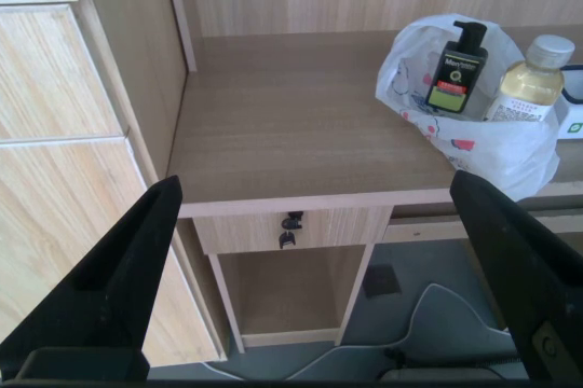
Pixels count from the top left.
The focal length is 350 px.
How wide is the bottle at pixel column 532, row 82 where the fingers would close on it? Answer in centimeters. The bottle at pixel column 532, row 82: about 5.9 cm.
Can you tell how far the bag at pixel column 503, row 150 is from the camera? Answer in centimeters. 41.8 cm, roughly.
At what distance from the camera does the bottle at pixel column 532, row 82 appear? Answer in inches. It's 15.5 in away.
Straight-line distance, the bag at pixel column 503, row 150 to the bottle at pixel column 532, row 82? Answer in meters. Approximately 0.080 m.
